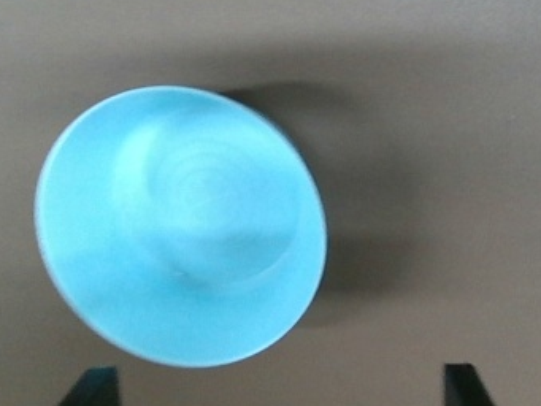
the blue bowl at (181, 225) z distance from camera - 301mm
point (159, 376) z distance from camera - 339mm
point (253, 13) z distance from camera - 266mm
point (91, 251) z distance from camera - 284mm
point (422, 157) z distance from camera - 271mm
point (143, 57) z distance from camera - 284mm
